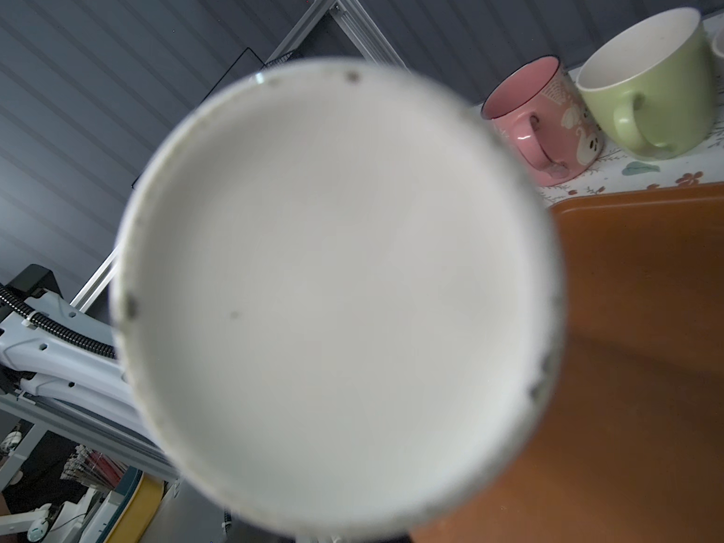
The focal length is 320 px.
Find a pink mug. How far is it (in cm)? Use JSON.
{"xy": [535, 106], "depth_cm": 33.2}
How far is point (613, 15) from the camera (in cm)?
45.5
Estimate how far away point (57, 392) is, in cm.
35.1
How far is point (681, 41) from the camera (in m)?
0.272
